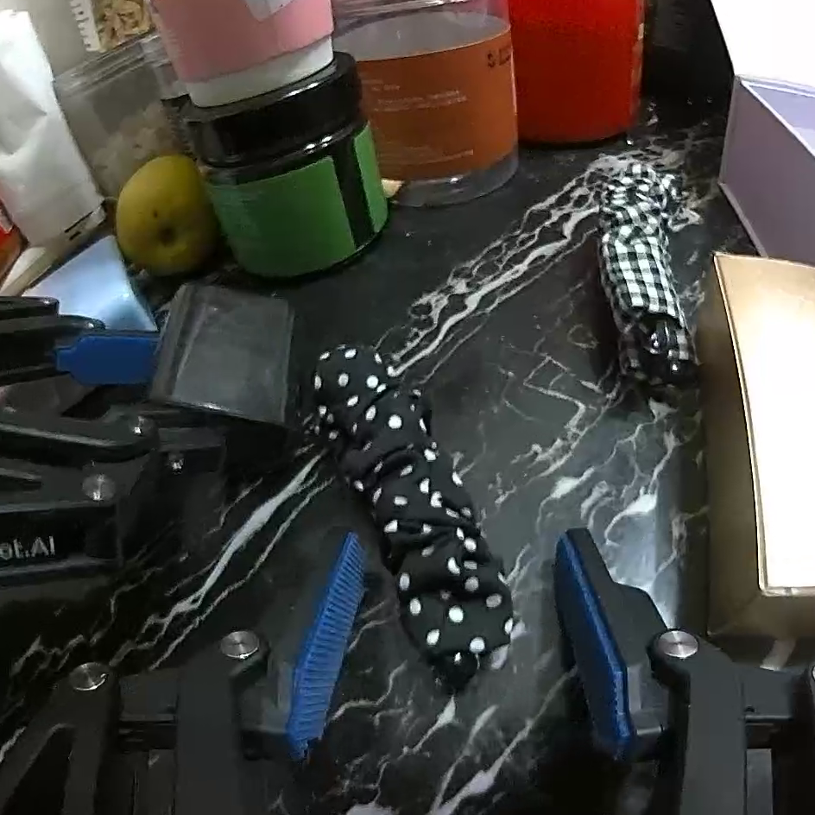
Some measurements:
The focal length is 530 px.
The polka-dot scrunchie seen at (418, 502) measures twenty-four millimetres across.
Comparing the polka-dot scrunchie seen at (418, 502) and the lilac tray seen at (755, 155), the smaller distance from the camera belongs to the polka-dot scrunchie.
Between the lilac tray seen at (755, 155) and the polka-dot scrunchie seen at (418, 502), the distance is one hundred ninety-eight millimetres.
